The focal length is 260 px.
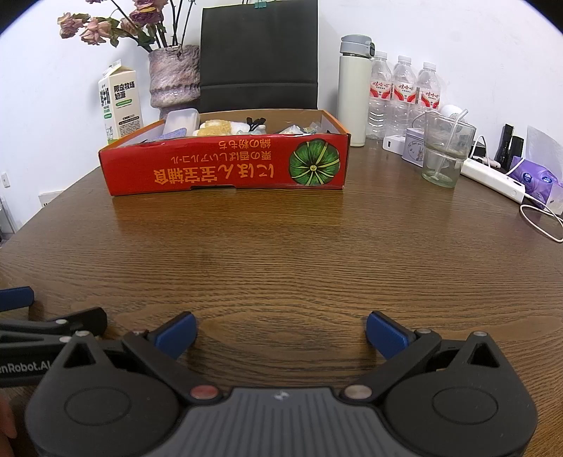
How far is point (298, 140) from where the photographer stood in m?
0.263

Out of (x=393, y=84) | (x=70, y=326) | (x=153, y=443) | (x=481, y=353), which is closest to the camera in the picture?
(x=153, y=443)

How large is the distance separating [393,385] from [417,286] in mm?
141

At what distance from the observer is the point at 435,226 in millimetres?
248

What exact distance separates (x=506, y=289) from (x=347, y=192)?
0.687 ft

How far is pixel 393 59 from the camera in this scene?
1.484 ft

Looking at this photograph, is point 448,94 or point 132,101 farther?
point 448,94

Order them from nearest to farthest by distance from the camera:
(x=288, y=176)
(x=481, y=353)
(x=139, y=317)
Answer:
(x=481, y=353) < (x=139, y=317) < (x=288, y=176)

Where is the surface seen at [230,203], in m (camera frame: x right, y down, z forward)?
(-0.057, -0.054, 0.277)

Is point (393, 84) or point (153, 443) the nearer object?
point (153, 443)

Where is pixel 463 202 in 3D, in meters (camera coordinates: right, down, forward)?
(0.257, -0.073, 0.304)

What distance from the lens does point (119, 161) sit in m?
0.273

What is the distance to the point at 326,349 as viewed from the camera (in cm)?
14.1

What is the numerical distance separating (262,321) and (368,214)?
0.168m

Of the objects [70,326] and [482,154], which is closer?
[70,326]

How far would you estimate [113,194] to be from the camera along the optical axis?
1.004ft

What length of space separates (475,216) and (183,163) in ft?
1.229

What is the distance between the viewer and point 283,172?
0.289m

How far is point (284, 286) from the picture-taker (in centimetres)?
18.1

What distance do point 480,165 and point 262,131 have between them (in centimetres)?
41.9

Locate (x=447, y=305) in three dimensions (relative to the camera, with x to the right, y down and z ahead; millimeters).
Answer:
(122, 38, 163)

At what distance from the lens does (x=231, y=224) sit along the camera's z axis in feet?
0.801
